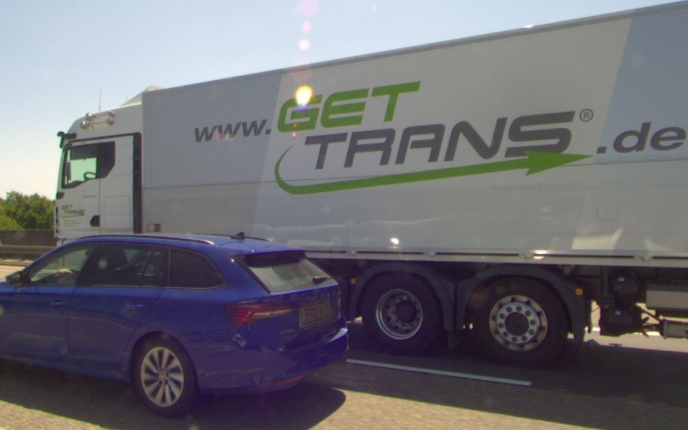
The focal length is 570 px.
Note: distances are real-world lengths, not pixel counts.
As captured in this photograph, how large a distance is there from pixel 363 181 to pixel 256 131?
5.83 feet

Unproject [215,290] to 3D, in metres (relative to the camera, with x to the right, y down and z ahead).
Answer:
(-1.02, 0.57, 4.40)

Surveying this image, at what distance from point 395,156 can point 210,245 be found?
3081 millimetres

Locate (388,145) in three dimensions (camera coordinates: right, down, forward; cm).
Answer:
(53, -82, 711)

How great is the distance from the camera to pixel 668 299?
6143 millimetres

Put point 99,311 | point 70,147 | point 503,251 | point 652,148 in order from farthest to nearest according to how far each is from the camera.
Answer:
point 70,147
point 503,251
point 652,148
point 99,311

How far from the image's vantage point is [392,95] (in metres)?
7.13

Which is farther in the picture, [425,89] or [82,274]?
[425,89]

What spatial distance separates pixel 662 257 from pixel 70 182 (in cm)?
871

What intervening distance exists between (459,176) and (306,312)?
3.13 m

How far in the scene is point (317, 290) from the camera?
4426 millimetres

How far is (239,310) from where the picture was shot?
13.9ft

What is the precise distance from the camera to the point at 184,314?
438cm

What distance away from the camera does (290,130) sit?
7.69m

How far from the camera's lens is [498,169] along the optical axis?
21.7 feet

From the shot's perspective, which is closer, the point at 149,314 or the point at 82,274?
the point at 149,314

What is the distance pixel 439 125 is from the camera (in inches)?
271

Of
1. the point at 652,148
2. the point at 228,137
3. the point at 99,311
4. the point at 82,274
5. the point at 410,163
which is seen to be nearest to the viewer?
the point at 99,311

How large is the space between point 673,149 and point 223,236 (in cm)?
442

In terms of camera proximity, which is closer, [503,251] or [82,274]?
[82,274]

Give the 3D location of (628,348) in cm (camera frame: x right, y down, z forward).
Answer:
(364, 166, 781)

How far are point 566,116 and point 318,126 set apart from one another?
9.63 ft

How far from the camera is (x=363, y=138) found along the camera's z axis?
7249mm
